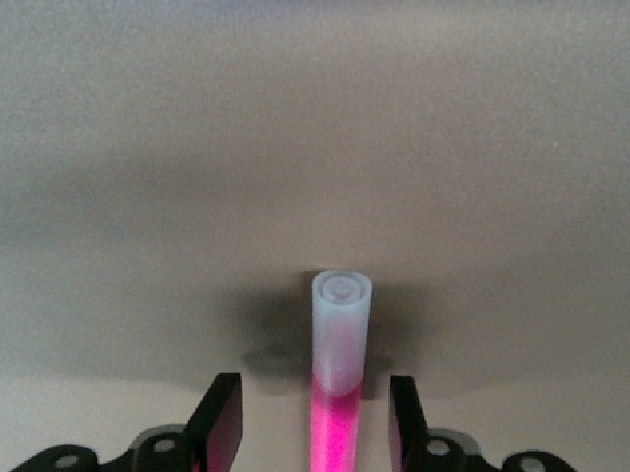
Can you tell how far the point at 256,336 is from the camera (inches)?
6.1

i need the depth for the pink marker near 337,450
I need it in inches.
6.4

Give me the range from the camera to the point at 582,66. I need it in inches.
4.0

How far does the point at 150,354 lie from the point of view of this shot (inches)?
6.5

